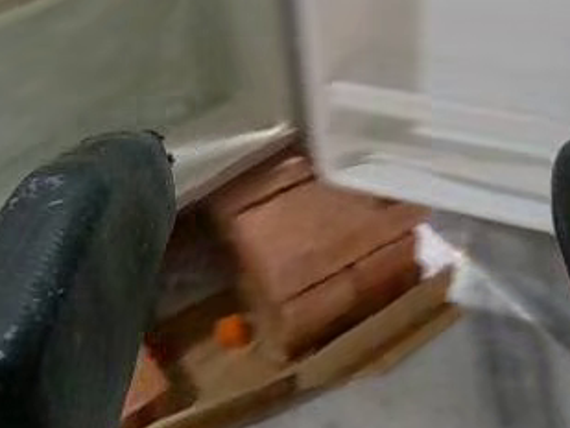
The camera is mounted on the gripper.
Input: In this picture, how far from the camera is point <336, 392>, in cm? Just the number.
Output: 88.9
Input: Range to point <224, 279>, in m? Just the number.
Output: 0.992
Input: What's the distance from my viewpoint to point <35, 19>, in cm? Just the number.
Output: 70.6
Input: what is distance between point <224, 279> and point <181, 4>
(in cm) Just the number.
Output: 36.8
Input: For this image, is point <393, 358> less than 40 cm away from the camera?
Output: No.
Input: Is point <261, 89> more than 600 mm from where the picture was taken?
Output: Yes.
